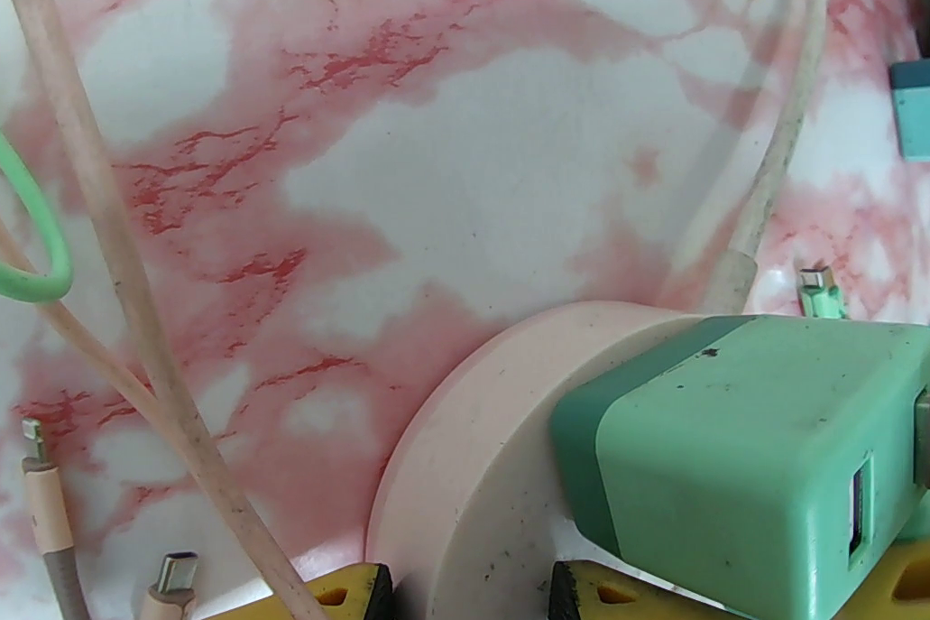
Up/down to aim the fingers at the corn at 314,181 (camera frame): No corn visible
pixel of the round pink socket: 467,472
